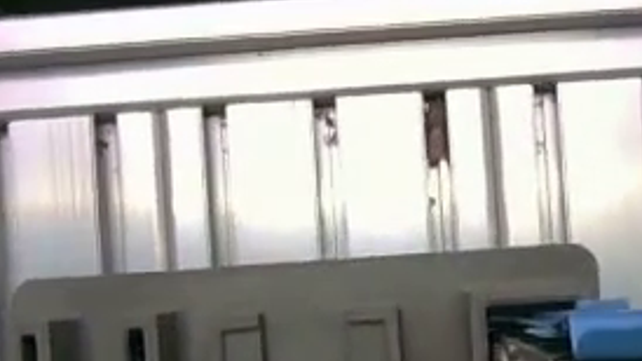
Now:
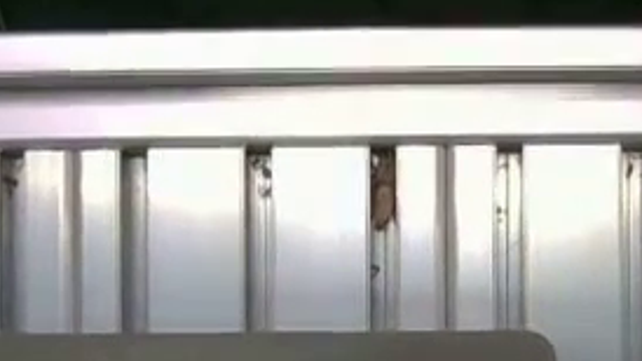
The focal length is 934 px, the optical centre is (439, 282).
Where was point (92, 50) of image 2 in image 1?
[172, 21]
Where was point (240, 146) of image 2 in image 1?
[307, 99]
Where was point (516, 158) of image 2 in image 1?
[550, 96]
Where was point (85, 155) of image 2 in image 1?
[170, 115]
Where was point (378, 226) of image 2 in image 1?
[432, 163]
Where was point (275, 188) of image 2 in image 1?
[340, 135]
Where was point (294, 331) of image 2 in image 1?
[366, 257]
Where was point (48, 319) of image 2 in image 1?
[146, 261]
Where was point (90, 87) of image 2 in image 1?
[171, 55]
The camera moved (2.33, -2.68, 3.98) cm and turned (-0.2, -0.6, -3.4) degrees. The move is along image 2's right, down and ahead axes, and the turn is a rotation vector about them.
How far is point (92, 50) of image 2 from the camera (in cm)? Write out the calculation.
In image 1: (172, 21)
Lens distortion: small
Corrected for the turn = (172, 21) rotated by (0.2, 0.6, 3.4) degrees = (198, 3)
Disparity in x = 198 - 92 = 106 px
Pixels from centre = 198 - 439 = -241 px
Depth = (focal length × move right - pixels from centre × move ahead) / disparity = (934 × 2.33 - (-241) × 3.98) / 106 = (2176.22 - (-959.18)) / 106 = 3135.4 / 106 = 29.6 cm
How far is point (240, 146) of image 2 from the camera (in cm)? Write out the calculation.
In image 1: (307, 99)
Lens distortion: small
Corrected for the turn = (307, 99) rotated by (0.2, 0.6, 3.4) degrees = (328, 89)
Disparity in x = 328 - 240 = 88 px
Pixels from centre = 328 - 439 = -111 px
Depth = (focal length × move right - pixels from centre × move ahead) / disparity = (934 × 2.33 - (-111) × 3.98) / 88 = (2176.22 - (-441.78)) / 88 = 2618 / 88 = 29.8 cm
